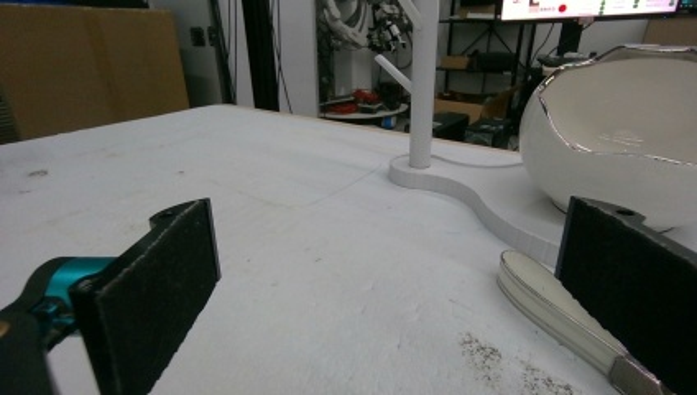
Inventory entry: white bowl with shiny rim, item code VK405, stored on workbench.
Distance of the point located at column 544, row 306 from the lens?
17.2 cm.
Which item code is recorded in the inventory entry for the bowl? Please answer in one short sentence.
The recorded item code is VK405.
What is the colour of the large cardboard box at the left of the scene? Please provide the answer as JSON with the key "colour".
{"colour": "brown"}
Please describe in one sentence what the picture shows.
Two dark gripper jaws extend over a white tabletop that holds a white bowl with a shiny wavy rim and a white post on a curved base, with a cardboard box and a cluttered room in the background.
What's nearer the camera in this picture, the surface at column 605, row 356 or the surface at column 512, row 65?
The surface at column 605, row 356.
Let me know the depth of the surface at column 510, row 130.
178.3 cm.
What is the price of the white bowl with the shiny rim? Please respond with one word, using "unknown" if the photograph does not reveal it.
Unknown
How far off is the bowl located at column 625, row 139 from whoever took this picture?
26.8 cm.
